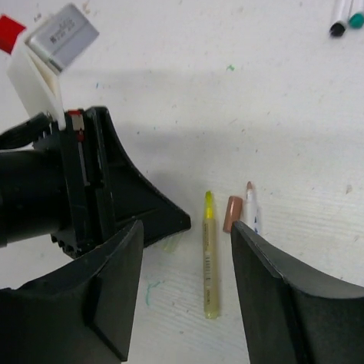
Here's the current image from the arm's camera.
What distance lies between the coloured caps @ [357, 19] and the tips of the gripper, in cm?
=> Approximately 24.3 cm
